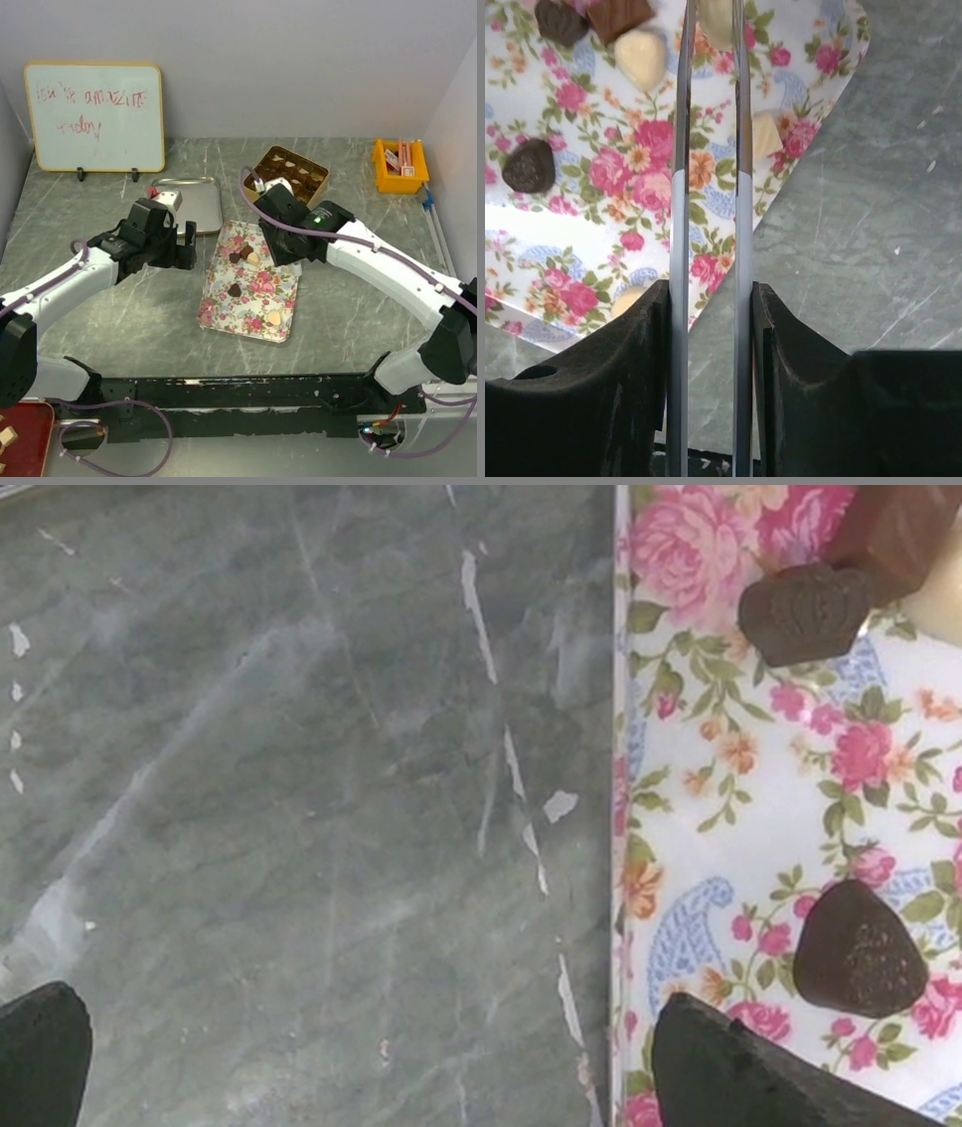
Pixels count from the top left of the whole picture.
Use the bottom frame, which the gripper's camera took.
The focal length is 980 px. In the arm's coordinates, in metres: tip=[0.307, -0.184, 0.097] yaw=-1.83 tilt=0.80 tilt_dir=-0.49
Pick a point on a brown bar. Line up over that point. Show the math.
Brown bar: at (906, 506)
Spot straight below the gripper: (298, 923)
Gap right in the picture ≈ 0.137 m
Gap up in the picture ≈ 0.098 m
Picture right, in the arm's axes = (cos(yaw), sin(yaw)) = (cos(-1.83), sin(-1.83)) = (-0.256, -0.967)
Picture up, in the arm's axes = (-sin(yaw), cos(yaw)) = (0.967, -0.256)
Move = gap right × picture right + gap up × picture up = 0.137 × (-0.256, -0.967) + 0.098 × (0.967, -0.256) = (0.060, -0.158) m
New position = tip + move = (0.307, -0.184) + (0.060, -0.158) = (0.367, -0.342) m
Length of the move = √(0.060² + (-0.158)²) = 0.169 m
Lined up to begin with (within 0.02 m)? 0.169 ≥ 0.02, so no
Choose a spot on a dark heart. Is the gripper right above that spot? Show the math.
Dark heart: at (859, 947)
Spot straight below the gripper: (298, 923)
Gap right in the picture ≈ 0.137 m
Gap up in the picture ≈ -0.006 m
Picture right, in the arm's axes = (cos(yaw), sin(yaw)) = (cos(-1.83), sin(-1.83)) = (-0.256, -0.967)
Picture up, in the arm's axes = (-sin(yaw), cos(yaw)) = (0.967, -0.256)
Move = gap right × picture right + gap up × picture up = 0.137 × (-0.256, -0.967) + (-0.006) × (0.967, -0.256) = (-0.041, -0.131) m
New position = tip + move = (0.307, -0.184) + (-0.041, -0.131) = (0.266, -0.315) m
Length of the move = √((-0.041)² + (-0.131)²) = 0.137 m
Lined up (within 0.02 m)? 0.137 ≥ 0.02, so no
